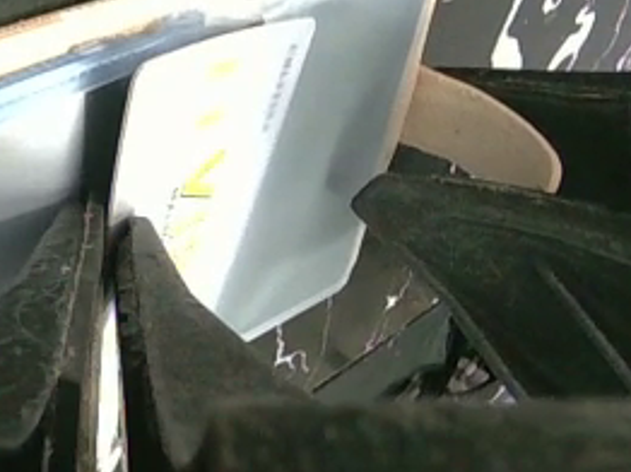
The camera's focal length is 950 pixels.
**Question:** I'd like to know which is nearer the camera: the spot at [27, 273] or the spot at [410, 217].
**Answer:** spot at [27, 273]

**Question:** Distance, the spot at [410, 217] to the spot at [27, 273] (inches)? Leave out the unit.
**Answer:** 4.0

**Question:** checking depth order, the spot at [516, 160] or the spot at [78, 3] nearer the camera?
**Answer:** spot at [78, 3]

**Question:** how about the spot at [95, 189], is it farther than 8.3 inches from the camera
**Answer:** No.

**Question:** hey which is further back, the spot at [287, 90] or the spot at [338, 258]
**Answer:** spot at [338, 258]

